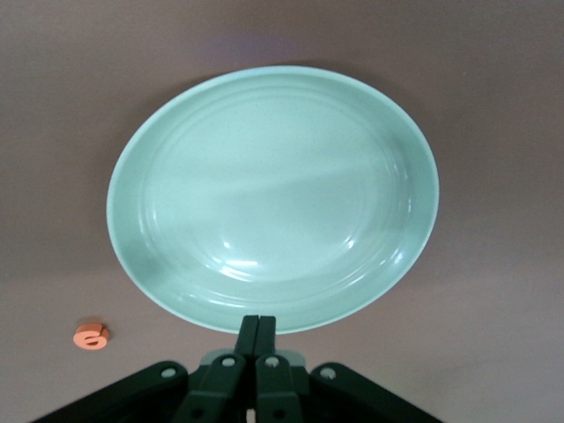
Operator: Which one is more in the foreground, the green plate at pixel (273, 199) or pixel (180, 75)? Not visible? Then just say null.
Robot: pixel (180, 75)
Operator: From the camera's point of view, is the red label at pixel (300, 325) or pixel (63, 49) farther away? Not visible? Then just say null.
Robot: null
